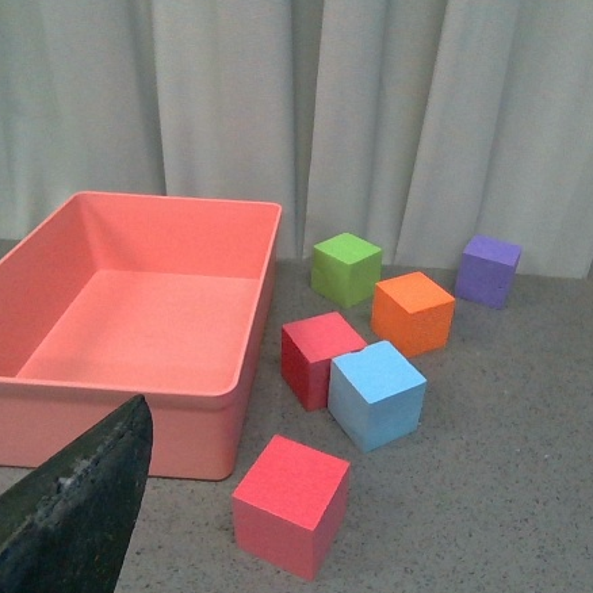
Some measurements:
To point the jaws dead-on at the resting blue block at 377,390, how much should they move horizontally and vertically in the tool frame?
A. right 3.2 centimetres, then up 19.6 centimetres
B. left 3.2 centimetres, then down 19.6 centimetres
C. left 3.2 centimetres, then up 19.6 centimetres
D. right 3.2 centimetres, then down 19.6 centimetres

D

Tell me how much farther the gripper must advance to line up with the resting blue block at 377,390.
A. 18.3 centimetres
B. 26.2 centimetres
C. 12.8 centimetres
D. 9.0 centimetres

B

